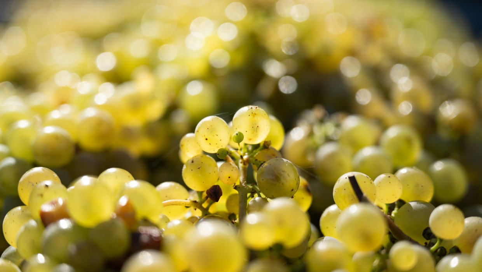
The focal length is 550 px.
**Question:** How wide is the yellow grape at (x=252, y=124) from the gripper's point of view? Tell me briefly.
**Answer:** In reality, the yellow grape at (x=252, y=124) is 1.3 cm wide.

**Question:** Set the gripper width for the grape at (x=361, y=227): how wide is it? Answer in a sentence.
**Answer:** From the image, the width of the grape at (x=361, y=227) is estimated at 1.4 cm.

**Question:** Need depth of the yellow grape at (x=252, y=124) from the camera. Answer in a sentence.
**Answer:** The camera is separated from the yellow grape at (x=252, y=124) by 18.1 cm.

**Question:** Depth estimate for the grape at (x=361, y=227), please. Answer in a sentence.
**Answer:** The distance between the camera and the grape at (x=361, y=227) comes out to 14.7 cm.

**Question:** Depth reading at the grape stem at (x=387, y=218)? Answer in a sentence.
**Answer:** Looking through the camera, the grape stem at (x=387, y=218) is about 16.5 cm away.

